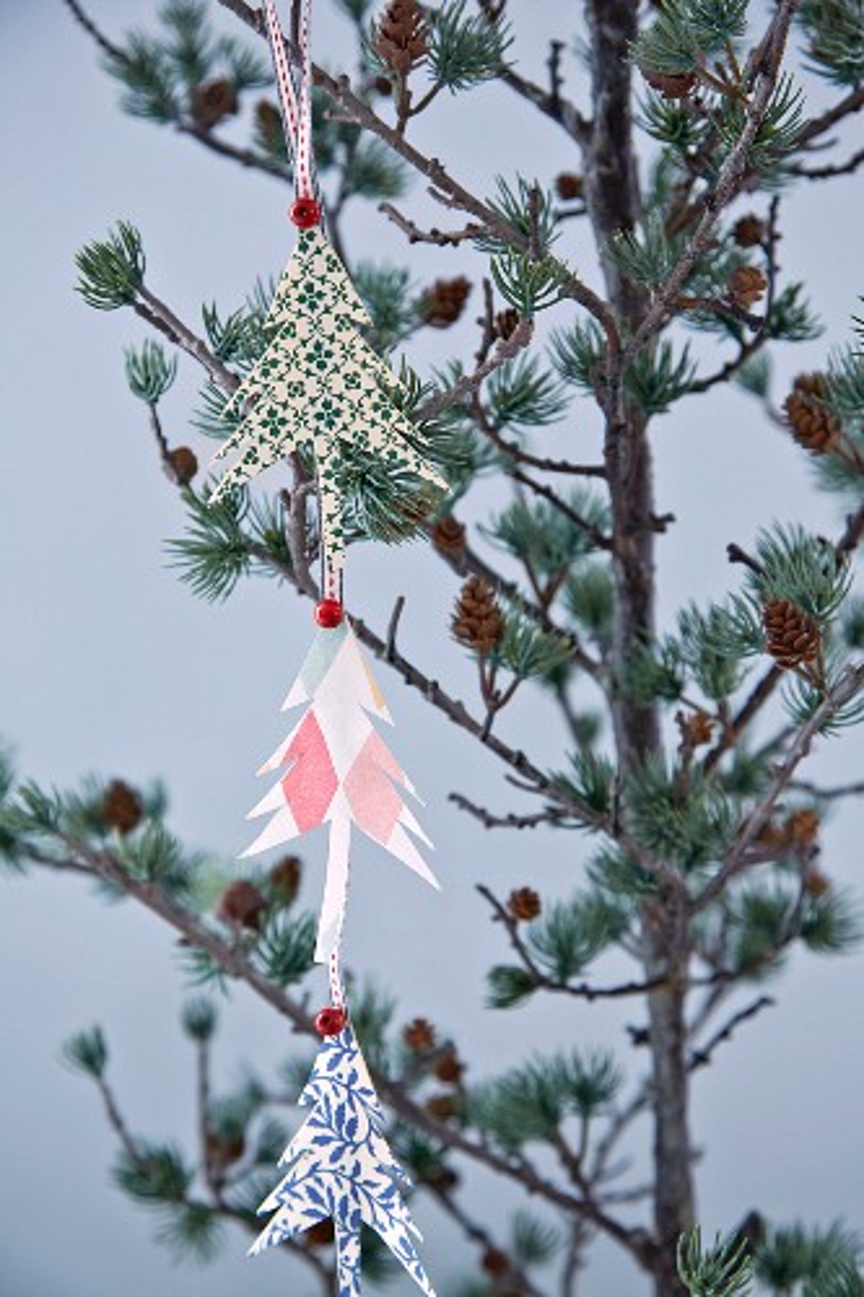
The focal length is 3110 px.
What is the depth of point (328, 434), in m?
0.92
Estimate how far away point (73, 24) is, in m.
1.53
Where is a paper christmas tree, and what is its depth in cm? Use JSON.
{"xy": [317, 390], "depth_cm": 92.3}
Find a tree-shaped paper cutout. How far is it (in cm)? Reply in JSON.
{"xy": [338, 774], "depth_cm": 93.1}
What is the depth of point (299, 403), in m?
0.92
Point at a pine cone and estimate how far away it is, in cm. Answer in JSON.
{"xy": [810, 416], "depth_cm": 104.2}
